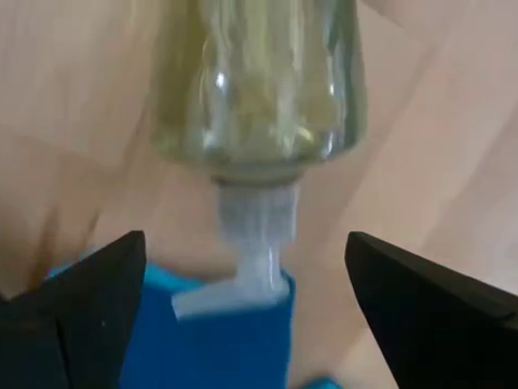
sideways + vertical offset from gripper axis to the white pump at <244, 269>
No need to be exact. right by 1 centimeter / down by 3 centimeters
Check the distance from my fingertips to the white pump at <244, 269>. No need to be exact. 5 centimeters
